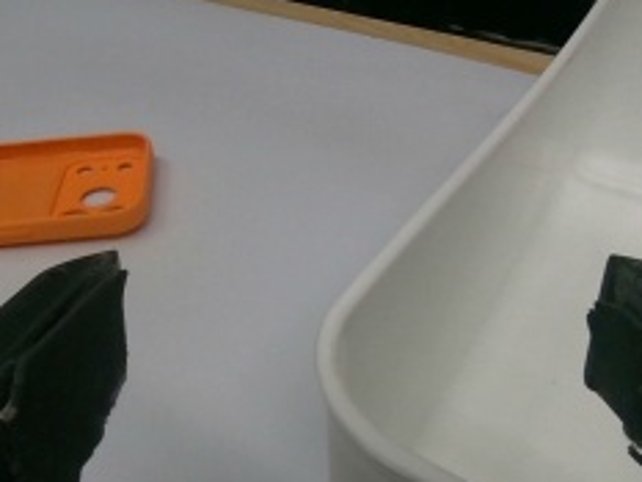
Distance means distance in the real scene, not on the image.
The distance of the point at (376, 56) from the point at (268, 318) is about 27 cm.
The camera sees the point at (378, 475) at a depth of 8 cm.
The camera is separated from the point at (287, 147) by 33 cm.
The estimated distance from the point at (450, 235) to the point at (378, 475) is 7 cm.
